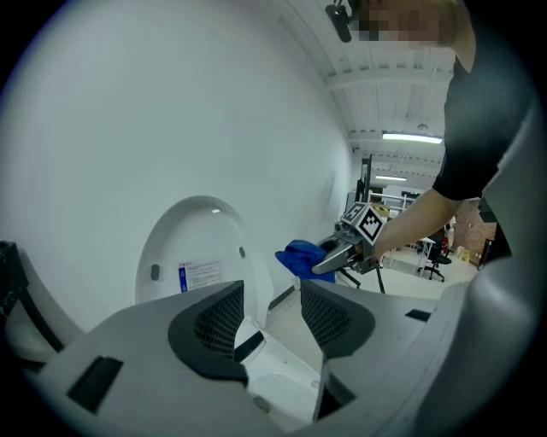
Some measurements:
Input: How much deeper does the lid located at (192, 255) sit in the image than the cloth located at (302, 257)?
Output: about 6.0 centimeters
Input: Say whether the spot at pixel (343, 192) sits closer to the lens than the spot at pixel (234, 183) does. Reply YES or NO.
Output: NO
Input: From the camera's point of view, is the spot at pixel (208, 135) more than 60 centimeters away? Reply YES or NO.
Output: NO
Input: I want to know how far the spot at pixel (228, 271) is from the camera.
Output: about 38.7 centimeters
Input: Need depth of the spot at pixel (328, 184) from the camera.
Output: about 163.0 centimeters
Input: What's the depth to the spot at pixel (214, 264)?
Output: about 35.4 centimeters
